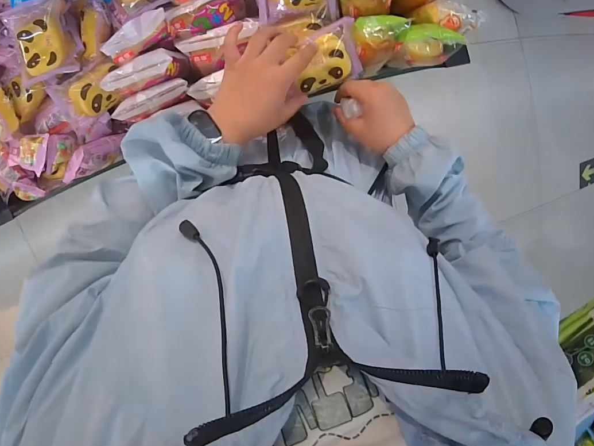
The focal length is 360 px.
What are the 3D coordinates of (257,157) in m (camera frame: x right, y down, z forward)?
(-0.044, -0.073, 0.388)

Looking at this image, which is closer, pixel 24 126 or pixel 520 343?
pixel 520 343

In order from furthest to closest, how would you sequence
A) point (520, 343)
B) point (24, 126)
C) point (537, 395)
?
point (24, 126), point (520, 343), point (537, 395)

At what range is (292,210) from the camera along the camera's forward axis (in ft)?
0.772

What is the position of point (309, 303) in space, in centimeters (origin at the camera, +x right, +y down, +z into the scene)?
(0.8, 4.6, 19.9)

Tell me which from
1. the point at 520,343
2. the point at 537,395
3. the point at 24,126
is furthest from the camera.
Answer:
the point at 24,126

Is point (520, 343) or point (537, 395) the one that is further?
point (520, 343)

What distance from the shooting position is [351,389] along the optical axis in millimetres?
169

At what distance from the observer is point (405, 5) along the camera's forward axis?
1.362ft

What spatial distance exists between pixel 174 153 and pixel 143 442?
23.6cm

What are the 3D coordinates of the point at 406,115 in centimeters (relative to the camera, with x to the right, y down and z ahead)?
(12.8, -12.2, 38.1)

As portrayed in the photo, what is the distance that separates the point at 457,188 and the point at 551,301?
0.163m

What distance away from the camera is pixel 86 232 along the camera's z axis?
0.284m

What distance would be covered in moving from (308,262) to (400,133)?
23.0 cm

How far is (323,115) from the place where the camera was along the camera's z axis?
0.531 metres

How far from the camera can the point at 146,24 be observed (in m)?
0.364

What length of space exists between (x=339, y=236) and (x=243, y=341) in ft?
0.287

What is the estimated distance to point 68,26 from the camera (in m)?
0.360

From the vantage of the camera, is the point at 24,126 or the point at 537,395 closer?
the point at 537,395

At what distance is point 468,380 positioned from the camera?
4.93 inches

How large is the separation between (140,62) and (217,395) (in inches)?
15.16

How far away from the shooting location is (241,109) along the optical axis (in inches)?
13.04

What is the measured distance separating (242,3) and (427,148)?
0.317 m
